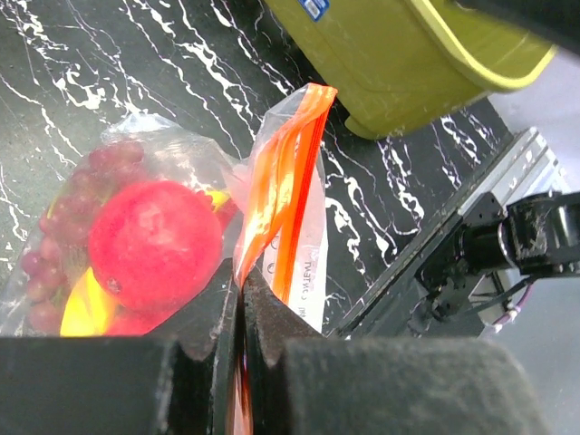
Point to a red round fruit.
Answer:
(155,245)

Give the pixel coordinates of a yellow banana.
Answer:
[82,314]

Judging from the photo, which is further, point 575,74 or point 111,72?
point 575,74

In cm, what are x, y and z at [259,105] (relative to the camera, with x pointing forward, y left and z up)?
(42.7, 3.4, 12.2)

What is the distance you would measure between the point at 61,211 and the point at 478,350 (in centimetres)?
33.3

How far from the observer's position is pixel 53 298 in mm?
281

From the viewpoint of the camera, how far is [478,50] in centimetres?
54.4

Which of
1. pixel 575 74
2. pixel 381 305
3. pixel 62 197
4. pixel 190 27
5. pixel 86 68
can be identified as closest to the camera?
pixel 62 197

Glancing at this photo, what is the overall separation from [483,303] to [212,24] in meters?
0.470

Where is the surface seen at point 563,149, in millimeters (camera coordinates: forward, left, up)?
(676, -435, 110)

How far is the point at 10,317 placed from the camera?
267 millimetres

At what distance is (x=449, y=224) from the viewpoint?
0.533 m

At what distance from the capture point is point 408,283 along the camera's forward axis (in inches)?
18.72

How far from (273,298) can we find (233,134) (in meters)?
0.320

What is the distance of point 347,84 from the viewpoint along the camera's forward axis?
0.434 m

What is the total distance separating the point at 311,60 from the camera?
1.458 ft

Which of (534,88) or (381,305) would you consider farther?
(534,88)

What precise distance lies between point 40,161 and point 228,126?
0.180 meters

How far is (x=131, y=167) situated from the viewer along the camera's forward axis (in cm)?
33.6
